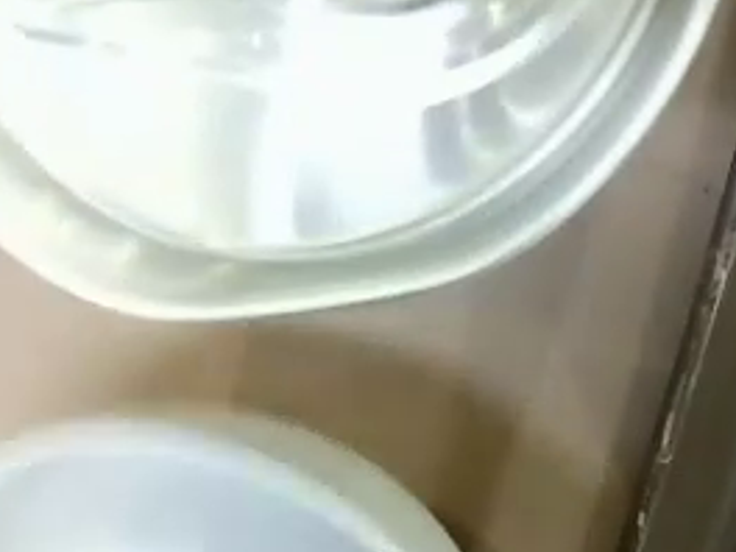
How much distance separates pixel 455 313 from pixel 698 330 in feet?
0.137

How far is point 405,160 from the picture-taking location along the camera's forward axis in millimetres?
161

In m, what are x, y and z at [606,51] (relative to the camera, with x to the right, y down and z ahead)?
(0.035, -0.034, 0.146)

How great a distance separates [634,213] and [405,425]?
57 millimetres

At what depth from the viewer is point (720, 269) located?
159 millimetres

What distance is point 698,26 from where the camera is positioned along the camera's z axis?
0.446 feet

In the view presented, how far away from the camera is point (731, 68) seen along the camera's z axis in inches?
5.89

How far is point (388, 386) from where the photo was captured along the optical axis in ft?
0.597

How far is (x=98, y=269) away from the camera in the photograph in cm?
17.1

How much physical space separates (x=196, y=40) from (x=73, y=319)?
0.212ft

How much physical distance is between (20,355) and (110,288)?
46 mm

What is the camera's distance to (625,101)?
14.5 centimetres

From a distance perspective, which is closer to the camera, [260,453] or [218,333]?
[260,453]

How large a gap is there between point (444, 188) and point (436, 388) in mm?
39

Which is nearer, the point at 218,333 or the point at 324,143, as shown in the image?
the point at 324,143

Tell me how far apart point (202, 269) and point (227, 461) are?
37mm

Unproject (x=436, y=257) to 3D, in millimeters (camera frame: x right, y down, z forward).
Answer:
(11, -3, 160)

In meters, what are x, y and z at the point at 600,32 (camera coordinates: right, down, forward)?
(0.034, -0.037, 0.146)

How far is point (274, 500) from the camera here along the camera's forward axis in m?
0.159

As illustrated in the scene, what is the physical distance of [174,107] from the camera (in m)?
0.167
